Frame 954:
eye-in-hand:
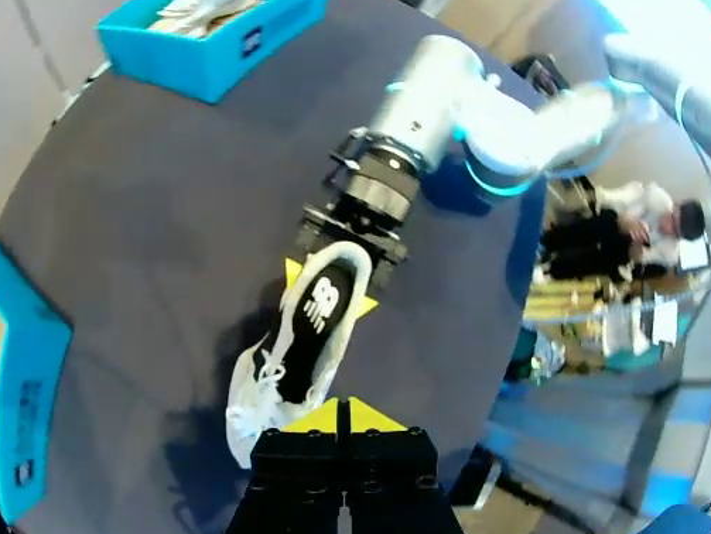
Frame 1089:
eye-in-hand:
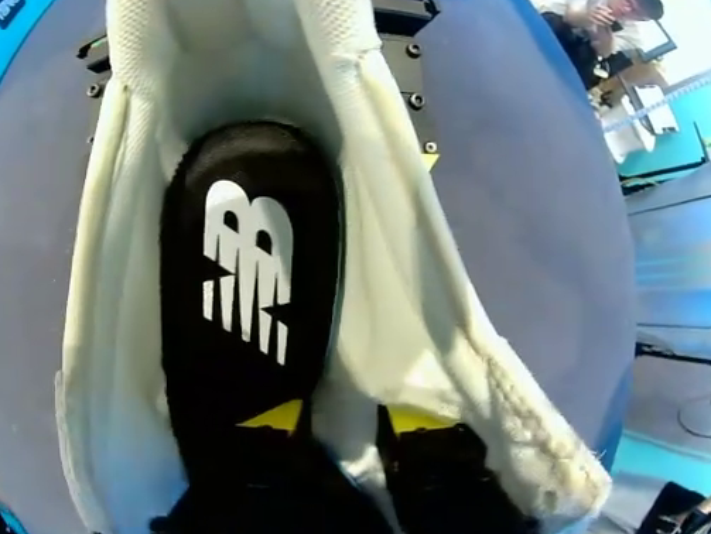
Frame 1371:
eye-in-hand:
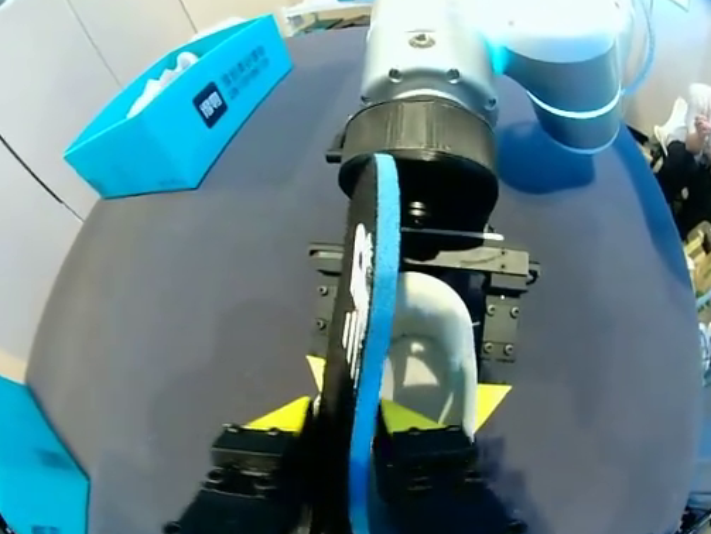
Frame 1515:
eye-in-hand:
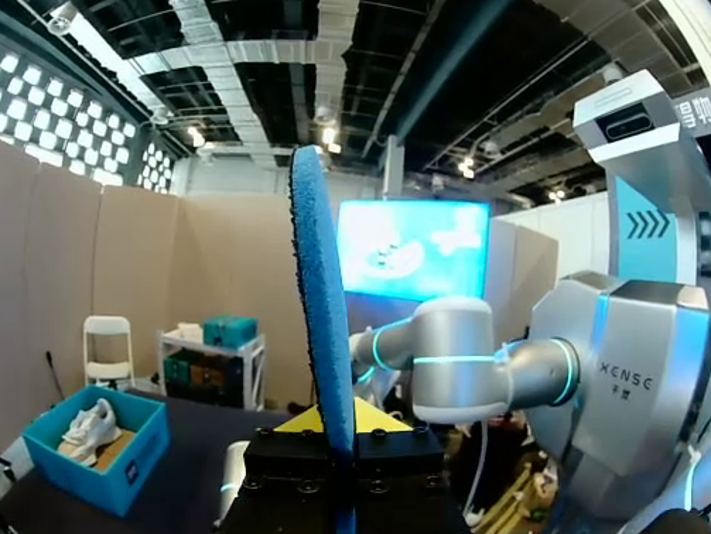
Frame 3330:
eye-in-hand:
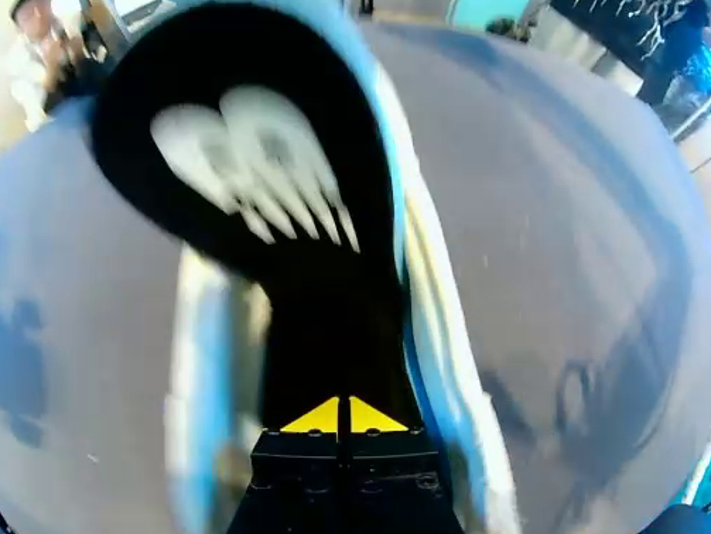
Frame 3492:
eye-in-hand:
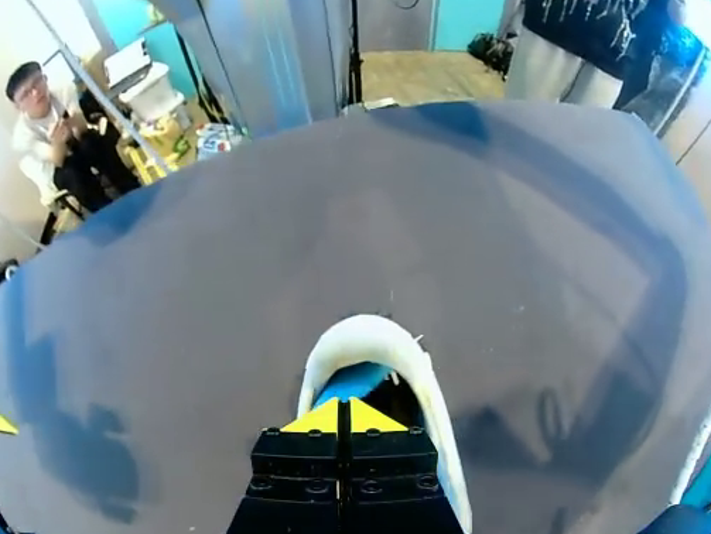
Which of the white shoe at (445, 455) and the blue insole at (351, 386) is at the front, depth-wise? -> the white shoe
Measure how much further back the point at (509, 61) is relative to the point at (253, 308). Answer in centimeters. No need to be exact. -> approximately 130 cm
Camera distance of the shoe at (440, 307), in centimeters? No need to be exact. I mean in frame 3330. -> approximately 8 cm
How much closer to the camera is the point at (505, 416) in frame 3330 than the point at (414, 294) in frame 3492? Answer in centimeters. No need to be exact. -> 9 cm
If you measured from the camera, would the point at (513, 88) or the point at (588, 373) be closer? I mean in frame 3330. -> the point at (588, 373)
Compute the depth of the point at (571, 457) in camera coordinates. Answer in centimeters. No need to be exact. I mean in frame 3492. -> approximately 17 cm
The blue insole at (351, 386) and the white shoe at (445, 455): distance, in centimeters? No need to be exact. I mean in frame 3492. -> approximately 5 cm
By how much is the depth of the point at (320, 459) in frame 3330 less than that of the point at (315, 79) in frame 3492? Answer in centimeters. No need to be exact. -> 49 cm
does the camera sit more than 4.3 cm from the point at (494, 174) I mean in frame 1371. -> yes
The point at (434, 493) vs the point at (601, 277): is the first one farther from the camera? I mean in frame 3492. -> no
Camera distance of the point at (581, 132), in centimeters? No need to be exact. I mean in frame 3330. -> approximately 24 cm
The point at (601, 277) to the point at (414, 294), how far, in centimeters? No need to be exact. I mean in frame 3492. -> approximately 21 cm
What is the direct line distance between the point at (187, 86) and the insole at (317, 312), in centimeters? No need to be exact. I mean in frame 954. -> approximately 42 cm
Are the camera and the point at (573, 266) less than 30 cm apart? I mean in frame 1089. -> yes
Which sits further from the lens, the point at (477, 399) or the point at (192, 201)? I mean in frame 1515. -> the point at (192, 201)
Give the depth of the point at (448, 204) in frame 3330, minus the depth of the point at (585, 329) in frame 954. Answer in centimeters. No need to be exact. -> -113 cm
